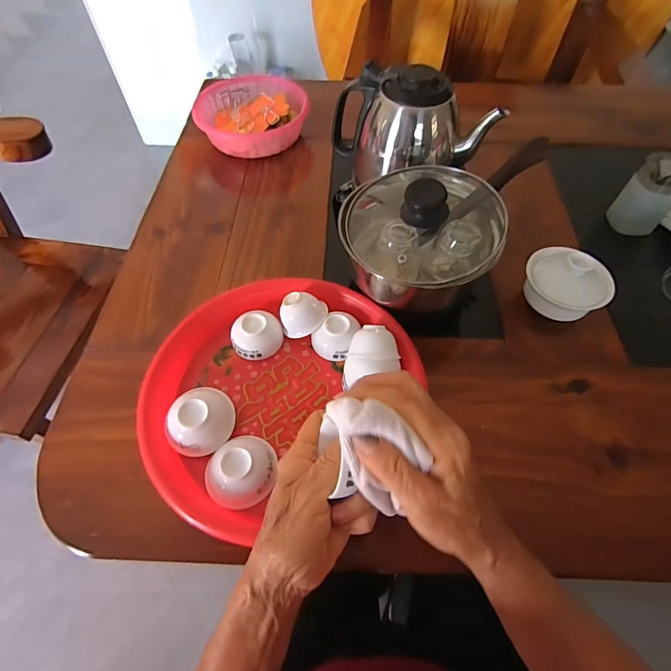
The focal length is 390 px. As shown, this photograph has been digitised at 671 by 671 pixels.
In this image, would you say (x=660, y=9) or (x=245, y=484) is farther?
(x=660, y=9)

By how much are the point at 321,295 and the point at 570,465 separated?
0.287 m

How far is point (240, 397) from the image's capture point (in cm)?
38.5

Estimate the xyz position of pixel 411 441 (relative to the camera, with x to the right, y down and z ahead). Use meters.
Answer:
(0.044, 0.062, 0.229)

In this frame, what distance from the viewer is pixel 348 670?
39.0cm

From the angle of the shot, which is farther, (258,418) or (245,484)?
(258,418)

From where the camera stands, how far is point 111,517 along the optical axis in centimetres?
32.9

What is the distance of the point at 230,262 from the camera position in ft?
1.590

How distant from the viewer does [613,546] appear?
1.057 ft

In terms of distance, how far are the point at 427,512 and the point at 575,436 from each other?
0.223m

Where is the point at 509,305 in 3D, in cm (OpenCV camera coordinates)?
(19.5, -3.4, 44.0)

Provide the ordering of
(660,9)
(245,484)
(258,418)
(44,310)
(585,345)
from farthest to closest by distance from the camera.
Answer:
(660,9)
(44,310)
(585,345)
(258,418)
(245,484)

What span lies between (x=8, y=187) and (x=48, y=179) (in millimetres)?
152

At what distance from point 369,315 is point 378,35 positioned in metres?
1.217

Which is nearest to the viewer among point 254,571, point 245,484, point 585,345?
point 254,571

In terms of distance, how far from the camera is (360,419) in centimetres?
22.5

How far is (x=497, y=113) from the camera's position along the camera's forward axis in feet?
1.402

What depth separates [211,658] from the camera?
24.9 centimetres

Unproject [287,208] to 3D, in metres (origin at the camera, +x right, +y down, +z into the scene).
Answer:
(-0.065, -0.172, 0.535)

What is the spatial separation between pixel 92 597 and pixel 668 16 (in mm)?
2229

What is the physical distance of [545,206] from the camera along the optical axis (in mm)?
532

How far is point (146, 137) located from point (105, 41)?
36.4 cm

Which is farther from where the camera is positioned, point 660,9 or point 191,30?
point 191,30
